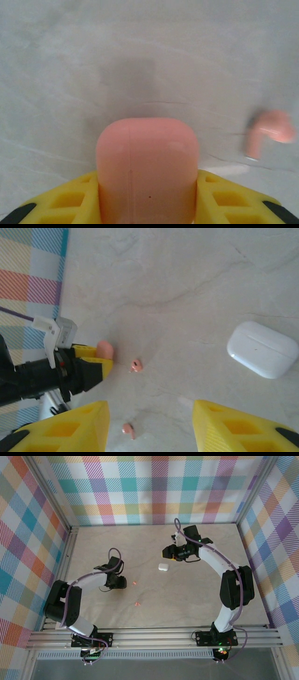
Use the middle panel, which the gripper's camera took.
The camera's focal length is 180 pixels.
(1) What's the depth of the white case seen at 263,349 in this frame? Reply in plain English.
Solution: The white case seen at 263,349 appears at a camera distance of 17.5 centimeters.
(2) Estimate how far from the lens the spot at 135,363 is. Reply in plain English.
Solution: The spot at 135,363 lies at roughly 32.2 centimeters from the camera.
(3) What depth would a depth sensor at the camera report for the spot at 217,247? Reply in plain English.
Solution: In this image, the depth of the spot at 217,247 is roughly 22.8 centimeters.
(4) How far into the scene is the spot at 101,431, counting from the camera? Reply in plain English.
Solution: The camera sees the spot at 101,431 at a depth of 8.1 centimeters.
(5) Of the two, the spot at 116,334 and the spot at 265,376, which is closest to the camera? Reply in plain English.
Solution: The nearer to the camera, of the spot at 116,334 and the spot at 265,376, is the spot at 265,376.
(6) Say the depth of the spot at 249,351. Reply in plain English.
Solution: The camera depth at the spot at 249,351 is 18.4 centimeters.
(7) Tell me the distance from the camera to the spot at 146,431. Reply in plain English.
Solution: The distance from the camera to the spot at 146,431 comes out to 31.8 centimeters.
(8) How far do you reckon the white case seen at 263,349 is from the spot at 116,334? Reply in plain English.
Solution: As the crow flies, the white case seen at 263,349 to the spot at 116,334 is 26.9 centimeters.
